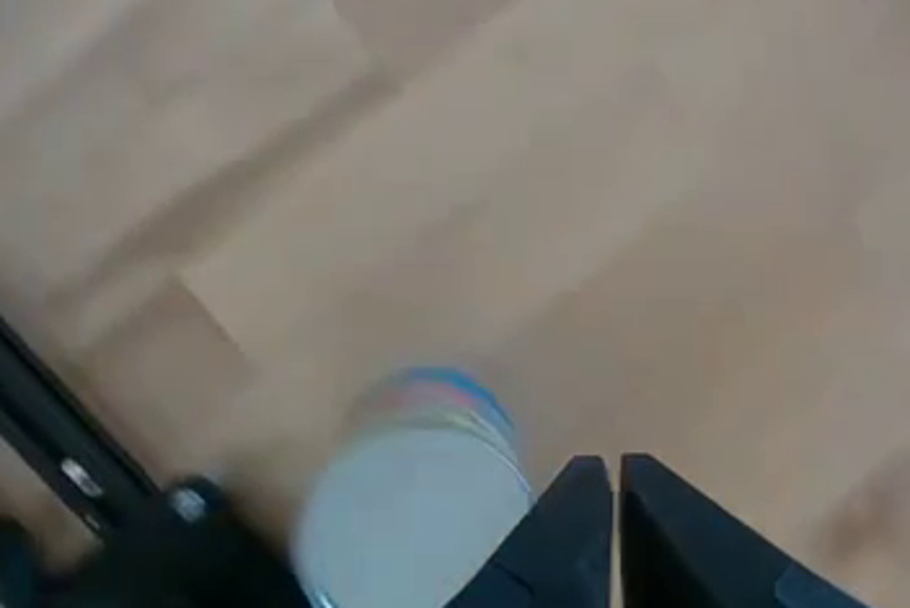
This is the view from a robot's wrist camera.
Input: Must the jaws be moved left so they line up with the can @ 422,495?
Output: yes
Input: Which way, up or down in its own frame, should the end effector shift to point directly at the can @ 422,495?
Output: down
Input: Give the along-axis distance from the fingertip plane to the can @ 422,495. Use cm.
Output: 10.1 cm
